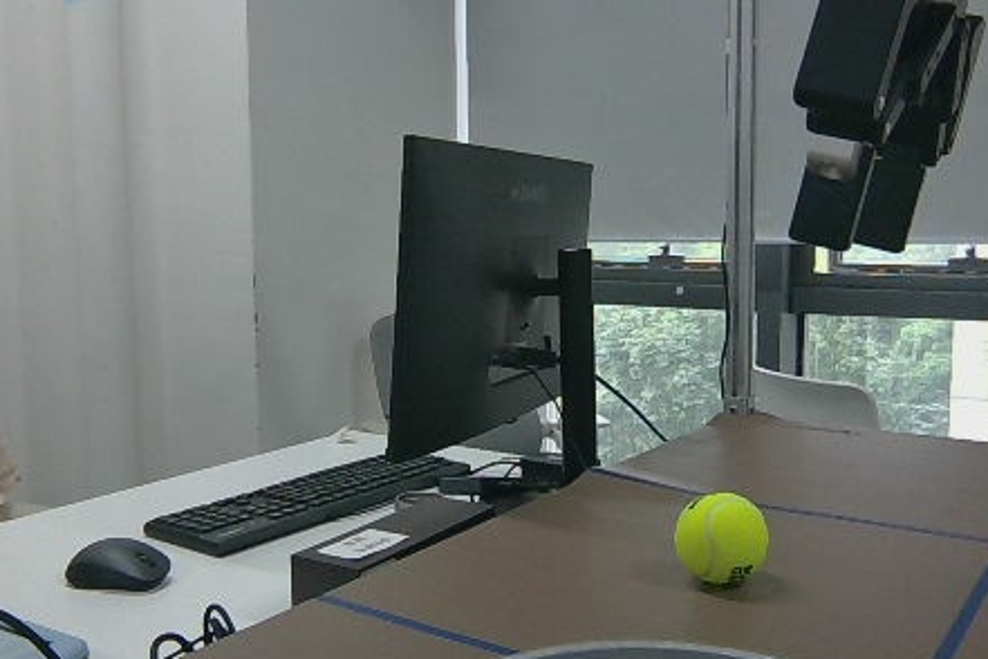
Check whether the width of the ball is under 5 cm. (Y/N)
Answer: N.
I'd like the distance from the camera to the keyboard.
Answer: Around 120.1 cm.
